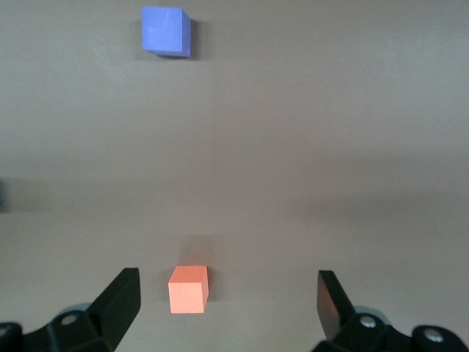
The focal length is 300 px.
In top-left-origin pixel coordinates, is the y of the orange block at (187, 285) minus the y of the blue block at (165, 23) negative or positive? Positive.
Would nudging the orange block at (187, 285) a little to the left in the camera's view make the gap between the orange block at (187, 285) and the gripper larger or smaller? Larger.
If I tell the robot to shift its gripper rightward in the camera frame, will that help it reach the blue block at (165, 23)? No.
